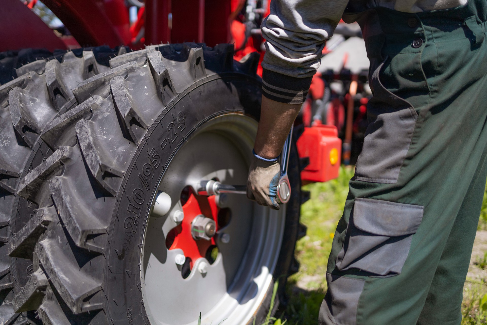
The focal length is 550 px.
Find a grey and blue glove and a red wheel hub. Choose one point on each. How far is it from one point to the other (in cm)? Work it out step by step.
Grey and blue glove: at (264, 181), depth ≈ 144.4 cm
Red wheel hub: at (185, 227), depth ≈ 161.3 cm
Offset in the image plane ≈ 26.4 cm
Depth offset = 161.3 - 144.4 = 16.9 cm
Total distance = √(offset in the image plane² + depth offset²) = √(26.4² + 16.9²) = 31.3 cm
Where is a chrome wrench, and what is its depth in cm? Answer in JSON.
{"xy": [242, 188], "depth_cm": 160.2}
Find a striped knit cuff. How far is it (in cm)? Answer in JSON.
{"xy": [285, 87], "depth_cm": 129.8}
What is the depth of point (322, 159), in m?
1.989
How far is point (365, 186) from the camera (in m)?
1.288
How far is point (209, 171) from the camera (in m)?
1.671
